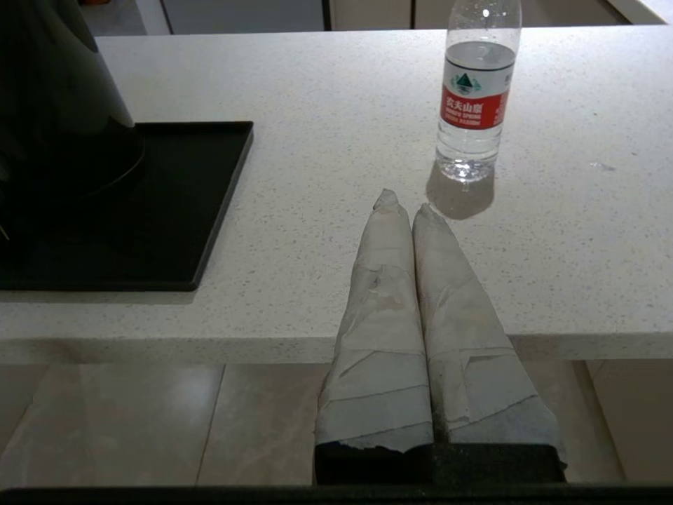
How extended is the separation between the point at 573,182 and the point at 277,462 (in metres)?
0.935

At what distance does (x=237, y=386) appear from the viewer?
47.77 inches

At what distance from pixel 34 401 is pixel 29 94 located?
114.1 centimetres

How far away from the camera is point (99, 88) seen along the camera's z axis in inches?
16.75

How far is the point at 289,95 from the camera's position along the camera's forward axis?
599 mm

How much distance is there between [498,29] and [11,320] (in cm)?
44.6

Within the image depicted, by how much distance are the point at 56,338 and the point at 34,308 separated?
4.2 centimetres

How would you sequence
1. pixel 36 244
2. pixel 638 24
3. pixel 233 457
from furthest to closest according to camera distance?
pixel 233 457 → pixel 638 24 → pixel 36 244

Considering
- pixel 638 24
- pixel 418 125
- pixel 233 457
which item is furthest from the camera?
pixel 233 457

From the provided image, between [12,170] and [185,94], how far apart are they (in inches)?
10.13

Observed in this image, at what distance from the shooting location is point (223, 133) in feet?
1.752

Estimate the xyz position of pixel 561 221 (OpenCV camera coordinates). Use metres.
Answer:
(0.207, -0.028, 0.399)

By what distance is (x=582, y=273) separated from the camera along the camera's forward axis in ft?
1.176

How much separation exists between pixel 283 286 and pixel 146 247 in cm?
13.3

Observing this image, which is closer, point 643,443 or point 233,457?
point 643,443

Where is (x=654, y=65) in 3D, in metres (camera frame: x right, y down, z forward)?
(0.449, -0.264, 0.599)

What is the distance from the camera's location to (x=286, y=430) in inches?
44.24

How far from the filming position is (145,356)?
0.360 metres

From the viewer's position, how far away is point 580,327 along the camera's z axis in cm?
32.4

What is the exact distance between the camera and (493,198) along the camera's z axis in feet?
1.407

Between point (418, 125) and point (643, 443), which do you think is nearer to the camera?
point (418, 125)

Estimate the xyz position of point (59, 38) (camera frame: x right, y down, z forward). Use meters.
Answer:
(-0.221, -0.172, 0.380)

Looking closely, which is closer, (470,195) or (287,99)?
(470,195)
